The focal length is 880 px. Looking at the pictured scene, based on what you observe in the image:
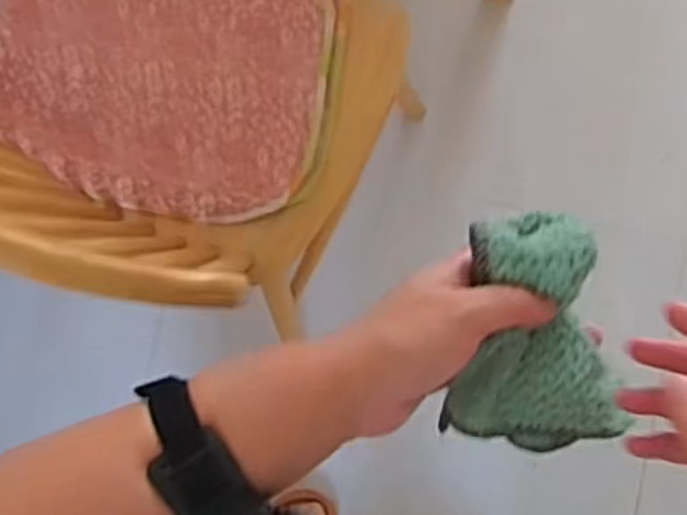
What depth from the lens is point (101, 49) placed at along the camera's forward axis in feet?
3.436

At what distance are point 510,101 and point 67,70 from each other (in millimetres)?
756

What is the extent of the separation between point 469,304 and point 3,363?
1.332 metres

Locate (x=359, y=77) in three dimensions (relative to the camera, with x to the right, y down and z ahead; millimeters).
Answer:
(17, -207, 1045)

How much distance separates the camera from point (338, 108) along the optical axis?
104.2 cm

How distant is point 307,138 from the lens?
102.4 cm

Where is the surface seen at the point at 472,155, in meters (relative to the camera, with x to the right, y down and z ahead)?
(0.217, -0.170, 1.520)

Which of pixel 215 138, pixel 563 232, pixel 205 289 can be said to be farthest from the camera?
pixel 215 138

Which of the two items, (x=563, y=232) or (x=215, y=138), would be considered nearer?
(x=563, y=232)

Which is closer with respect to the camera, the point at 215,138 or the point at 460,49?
the point at 215,138

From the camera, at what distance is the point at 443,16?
1552 mm

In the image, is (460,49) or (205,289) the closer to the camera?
(205,289)

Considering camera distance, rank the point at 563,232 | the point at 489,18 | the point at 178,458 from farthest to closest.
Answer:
1. the point at 489,18
2. the point at 563,232
3. the point at 178,458

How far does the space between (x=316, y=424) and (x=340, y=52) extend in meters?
0.727

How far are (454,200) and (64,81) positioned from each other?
2.391 ft

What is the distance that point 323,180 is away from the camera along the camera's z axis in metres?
1.031

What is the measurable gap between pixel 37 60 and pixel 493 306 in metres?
0.791

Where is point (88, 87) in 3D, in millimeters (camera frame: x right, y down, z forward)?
(-299, -198, 1036)

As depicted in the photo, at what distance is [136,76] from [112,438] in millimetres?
738

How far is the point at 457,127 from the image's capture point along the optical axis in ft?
4.979

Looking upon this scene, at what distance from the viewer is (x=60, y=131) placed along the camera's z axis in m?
1.020

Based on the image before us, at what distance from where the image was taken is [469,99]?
1.513m

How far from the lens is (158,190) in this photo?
1008mm
